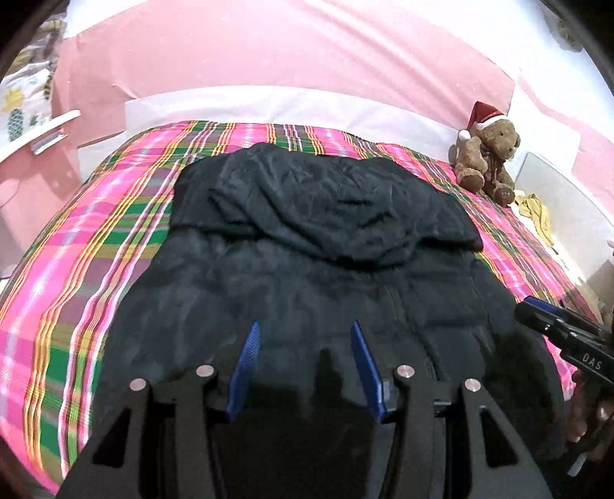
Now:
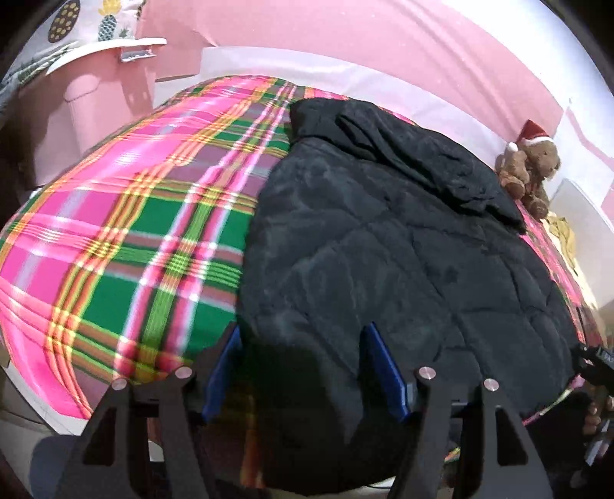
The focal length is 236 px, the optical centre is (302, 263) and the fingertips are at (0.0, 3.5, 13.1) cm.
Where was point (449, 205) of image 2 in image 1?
[356, 269]
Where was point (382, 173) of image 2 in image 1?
[252, 260]
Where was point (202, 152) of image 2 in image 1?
[88, 273]
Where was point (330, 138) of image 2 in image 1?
[198, 224]
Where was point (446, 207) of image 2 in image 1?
[348, 275]
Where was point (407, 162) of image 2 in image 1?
[292, 229]
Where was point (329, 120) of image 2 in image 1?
[201, 196]
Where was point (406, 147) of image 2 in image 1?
[290, 209]
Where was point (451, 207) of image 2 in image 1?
[359, 271]
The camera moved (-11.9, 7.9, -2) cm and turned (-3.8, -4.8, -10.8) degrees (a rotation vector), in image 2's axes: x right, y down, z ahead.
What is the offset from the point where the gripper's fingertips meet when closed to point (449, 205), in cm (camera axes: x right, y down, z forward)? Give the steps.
Match in image 1: (356, 269)
Lens distortion: too large to triangulate
Depth ≈ 26.1 cm
Right of the camera ≈ 19.4 cm
Down from the camera ≈ -7.6 cm
Offset = (right, down, depth) − fingertips = (19.4, -7.6, 26.1) − (0.0, 3.5, 13.1) = (19.4, -11.1, 13.0) cm
Between the fingers? no
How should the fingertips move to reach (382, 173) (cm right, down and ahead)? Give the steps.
Match in image 1: (252, 260)
Lens distortion: too large to triangulate
Depth ≈ 23.9 cm
Right of the camera ≈ 8.9 cm
Down from the camera ≈ -10.0 cm
Offset = (right, down, depth) − fingertips = (8.9, -10.0, 23.9) − (0.0, 3.5, 13.1) = (8.9, -13.5, 10.8) cm
Between the fingers? no
